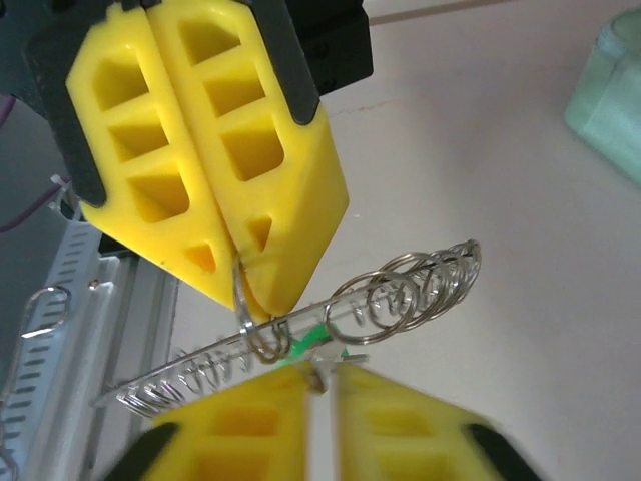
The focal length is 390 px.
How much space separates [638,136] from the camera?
31.9cm

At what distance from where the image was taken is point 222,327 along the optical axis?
1.019 ft

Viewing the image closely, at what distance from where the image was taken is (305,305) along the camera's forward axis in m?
0.31

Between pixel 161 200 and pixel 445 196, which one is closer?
pixel 161 200

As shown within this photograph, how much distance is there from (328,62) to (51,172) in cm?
46.2

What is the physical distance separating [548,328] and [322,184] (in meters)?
0.27

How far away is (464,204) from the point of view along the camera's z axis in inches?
13.83

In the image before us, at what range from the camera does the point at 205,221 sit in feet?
0.24

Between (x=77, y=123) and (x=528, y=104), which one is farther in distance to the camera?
(x=528, y=104)

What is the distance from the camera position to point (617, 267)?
29.5 centimetres

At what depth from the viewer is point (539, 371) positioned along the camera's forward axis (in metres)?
0.26

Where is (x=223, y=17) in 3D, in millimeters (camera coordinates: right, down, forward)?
(-19, -44, 76)

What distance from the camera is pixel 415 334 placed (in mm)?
286

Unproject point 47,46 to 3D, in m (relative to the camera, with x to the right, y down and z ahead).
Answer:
(-0.056, -0.040, 0.081)

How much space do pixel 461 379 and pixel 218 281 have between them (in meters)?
0.24

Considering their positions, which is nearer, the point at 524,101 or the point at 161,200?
the point at 161,200
